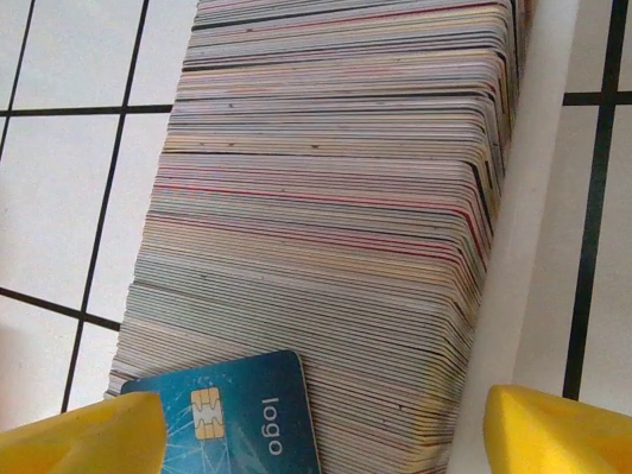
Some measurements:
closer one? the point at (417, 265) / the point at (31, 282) The point at (417, 265)
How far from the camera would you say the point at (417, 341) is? Roughly 0.090 m
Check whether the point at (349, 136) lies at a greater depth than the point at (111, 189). No
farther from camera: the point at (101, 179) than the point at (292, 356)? Yes
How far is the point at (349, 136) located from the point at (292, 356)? Roughly 0.049 m
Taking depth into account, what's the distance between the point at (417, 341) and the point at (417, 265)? Roughly 0.015 m
